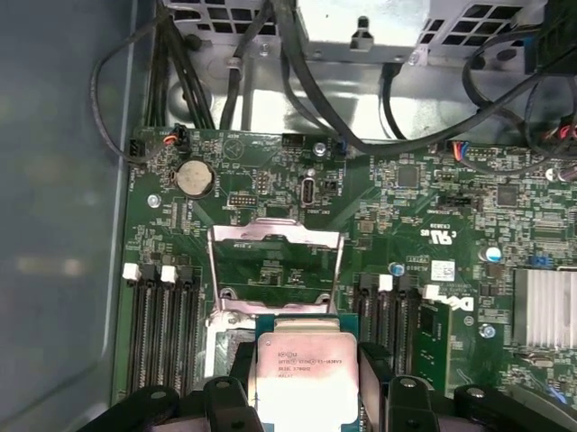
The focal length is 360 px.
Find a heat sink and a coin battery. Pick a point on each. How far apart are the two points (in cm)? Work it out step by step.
Heat sink: pixel (545, 307), depth ~ 19.1 cm
Coin battery: pixel (191, 178), depth ~ 20.3 cm
Offset across the image ~ 20.7 cm
Depth offset = 20.3 - 19.1 = 1.2 cm
Distance = sqrt(offset across the image**2 + depth offset**2) = sqrt(20.7**2 + 1.2**2) = 20.7 cm
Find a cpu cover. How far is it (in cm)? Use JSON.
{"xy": [275, 227], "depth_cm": 20.3}
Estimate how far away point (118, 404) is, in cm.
10.1
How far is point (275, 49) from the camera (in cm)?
22.5
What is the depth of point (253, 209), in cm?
20.7
